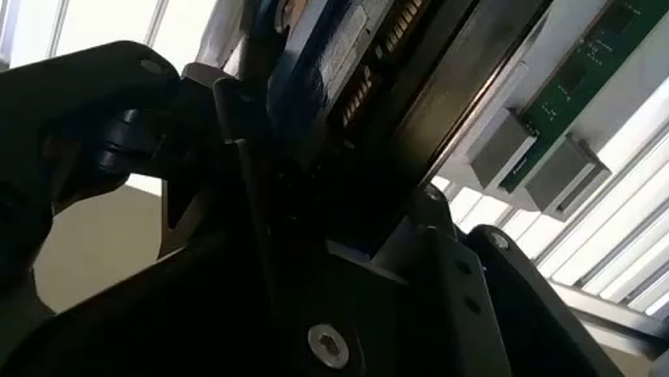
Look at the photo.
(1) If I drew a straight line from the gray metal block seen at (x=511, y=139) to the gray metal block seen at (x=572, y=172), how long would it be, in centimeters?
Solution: 3.6 cm
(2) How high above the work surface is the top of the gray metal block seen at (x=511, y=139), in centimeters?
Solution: 3.0 cm
